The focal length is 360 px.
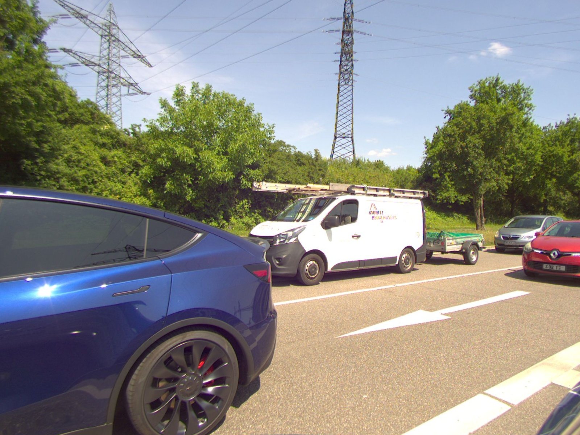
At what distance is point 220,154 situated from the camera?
64.4 ft

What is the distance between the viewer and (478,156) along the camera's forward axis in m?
21.0

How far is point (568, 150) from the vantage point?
31.1m

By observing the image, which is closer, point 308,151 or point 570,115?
point 308,151

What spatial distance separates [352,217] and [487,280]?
11.1 feet

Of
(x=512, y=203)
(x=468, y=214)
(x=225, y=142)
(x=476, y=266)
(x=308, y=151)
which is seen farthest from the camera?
(x=512, y=203)

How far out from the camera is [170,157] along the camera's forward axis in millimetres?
20657

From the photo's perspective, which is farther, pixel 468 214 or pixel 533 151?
pixel 468 214

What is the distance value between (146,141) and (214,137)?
4.70 metres

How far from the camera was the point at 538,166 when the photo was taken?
126ft

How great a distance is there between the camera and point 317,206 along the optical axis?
29.0 ft

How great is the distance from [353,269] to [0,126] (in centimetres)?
1421

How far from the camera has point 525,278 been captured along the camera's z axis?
8400mm

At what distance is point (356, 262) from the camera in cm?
816

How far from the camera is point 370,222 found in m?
8.46

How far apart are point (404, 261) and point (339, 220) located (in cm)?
245

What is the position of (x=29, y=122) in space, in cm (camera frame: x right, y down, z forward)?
(-999, -351, 1383)

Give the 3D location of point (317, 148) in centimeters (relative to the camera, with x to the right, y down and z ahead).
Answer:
(200, -480, 2579)

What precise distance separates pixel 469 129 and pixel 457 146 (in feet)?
4.58

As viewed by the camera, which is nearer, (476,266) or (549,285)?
(549,285)

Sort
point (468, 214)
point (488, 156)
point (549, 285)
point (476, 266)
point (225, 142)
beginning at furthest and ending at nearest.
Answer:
1. point (468, 214)
2. point (488, 156)
3. point (225, 142)
4. point (476, 266)
5. point (549, 285)

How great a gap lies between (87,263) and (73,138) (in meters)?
18.8

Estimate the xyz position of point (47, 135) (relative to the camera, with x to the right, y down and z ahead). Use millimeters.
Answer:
(-12900, -4204, 19164)
